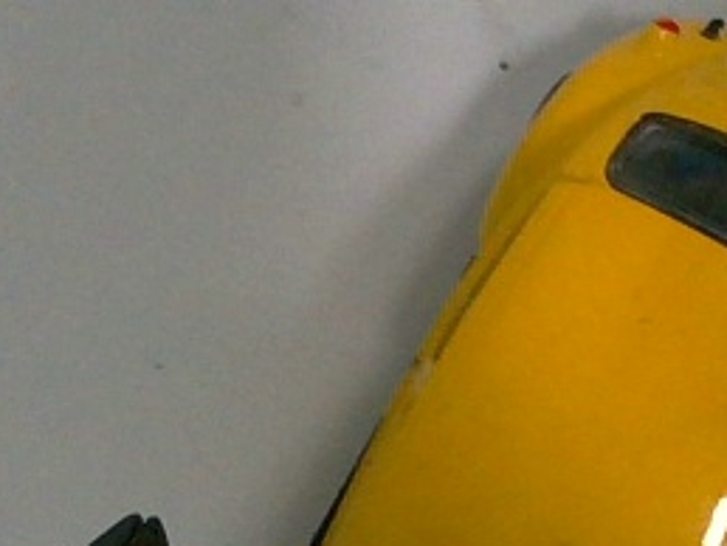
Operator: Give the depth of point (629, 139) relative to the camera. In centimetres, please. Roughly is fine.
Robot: Estimated at 9 centimetres.
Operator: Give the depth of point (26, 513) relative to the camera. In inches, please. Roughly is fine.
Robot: Maybe 5 inches.
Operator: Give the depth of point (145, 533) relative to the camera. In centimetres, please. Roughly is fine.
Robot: Around 9 centimetres.
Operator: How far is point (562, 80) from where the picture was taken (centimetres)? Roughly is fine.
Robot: It's 11 centimetres away.
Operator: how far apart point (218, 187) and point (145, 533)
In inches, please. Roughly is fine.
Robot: Around 2 inches.
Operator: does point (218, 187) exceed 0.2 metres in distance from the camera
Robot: No.
